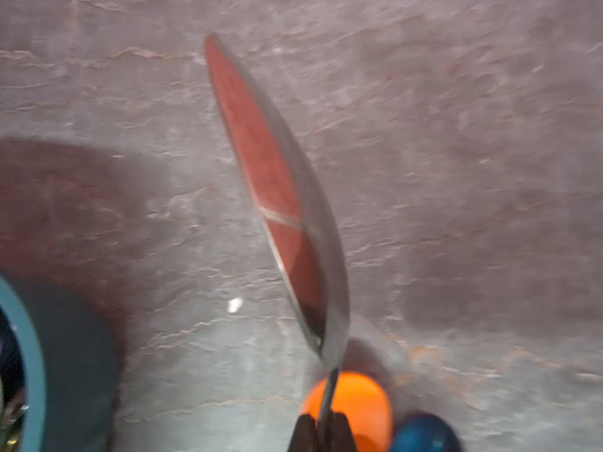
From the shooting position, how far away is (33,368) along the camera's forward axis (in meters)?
0.113

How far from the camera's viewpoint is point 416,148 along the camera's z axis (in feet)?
0.627

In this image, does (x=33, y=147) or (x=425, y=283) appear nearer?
(x=425, y=283)

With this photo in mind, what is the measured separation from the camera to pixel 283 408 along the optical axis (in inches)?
6.56

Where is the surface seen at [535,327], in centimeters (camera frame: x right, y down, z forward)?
(12.0, 4.9, 16.9)

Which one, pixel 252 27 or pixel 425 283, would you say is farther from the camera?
pixel 252 27

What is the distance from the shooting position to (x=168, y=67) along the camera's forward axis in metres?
0.207

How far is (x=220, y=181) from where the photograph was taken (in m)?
0.192

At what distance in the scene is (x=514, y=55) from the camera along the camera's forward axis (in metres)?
0.199

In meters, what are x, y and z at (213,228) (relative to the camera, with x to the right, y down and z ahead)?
(-0.046, 0.001, 0.187)

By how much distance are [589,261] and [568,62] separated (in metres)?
0.109

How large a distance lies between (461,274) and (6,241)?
239mm

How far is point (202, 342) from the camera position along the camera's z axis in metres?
0.175

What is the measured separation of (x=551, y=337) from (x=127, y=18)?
28.8 centimetres

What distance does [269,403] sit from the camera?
0.167 m

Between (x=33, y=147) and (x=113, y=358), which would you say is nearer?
(x=113, y=358)

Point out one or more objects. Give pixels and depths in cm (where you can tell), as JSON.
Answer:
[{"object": "spoon", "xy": [287, 204]}, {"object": "storage box", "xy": [74, 364], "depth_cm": 13.3}]

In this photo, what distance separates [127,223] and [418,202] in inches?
6.15
